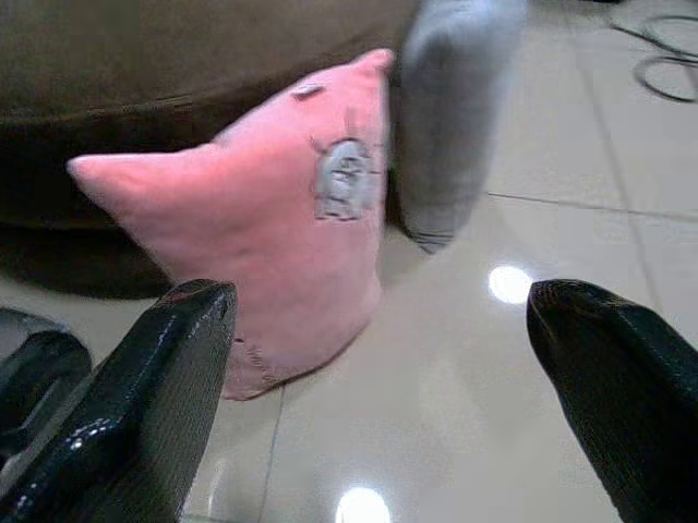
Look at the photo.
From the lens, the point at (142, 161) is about thirty-two centimetres away.
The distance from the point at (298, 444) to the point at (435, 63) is forty-seven centimetres.
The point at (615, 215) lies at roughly eighty centimetres from the camera.
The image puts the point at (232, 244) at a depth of thirty-seven centimetres.
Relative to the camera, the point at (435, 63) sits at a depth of forty-five centimetres.
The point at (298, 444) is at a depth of fifty-six centimetres.
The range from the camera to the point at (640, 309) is eight centimetres.
